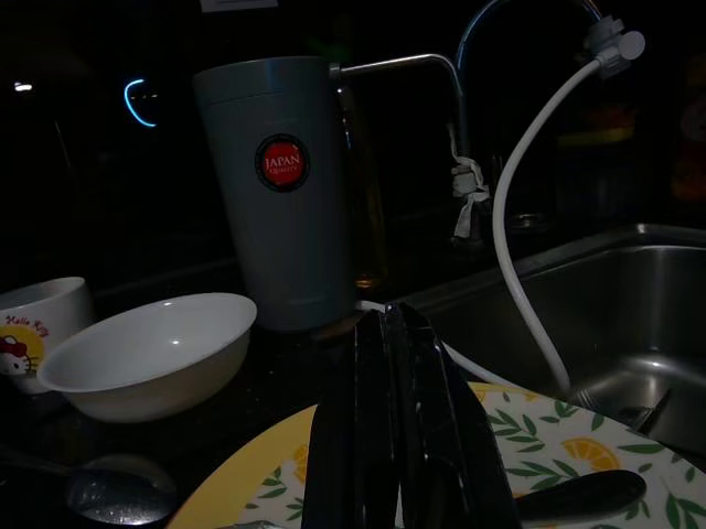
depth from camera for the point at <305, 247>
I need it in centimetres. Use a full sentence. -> The distance between the lens and the point at <305, 247> is 42 centimetres.
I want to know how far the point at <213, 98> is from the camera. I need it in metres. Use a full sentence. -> The distance from the camera to the point at <213, 98> is 0.38 metres.
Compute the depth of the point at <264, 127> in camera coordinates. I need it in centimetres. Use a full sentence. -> The distance between the lens and the point at <264, 127> is 38 centimetres.
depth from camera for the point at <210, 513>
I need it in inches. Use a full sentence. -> The point at <210, 513> sits 8 inches from the camera.
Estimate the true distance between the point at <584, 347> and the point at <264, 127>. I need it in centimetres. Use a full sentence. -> The distance separating the point at <584, 347> and the point at <264, 127> is roughly 51 centimetres.
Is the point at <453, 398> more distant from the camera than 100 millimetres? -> No
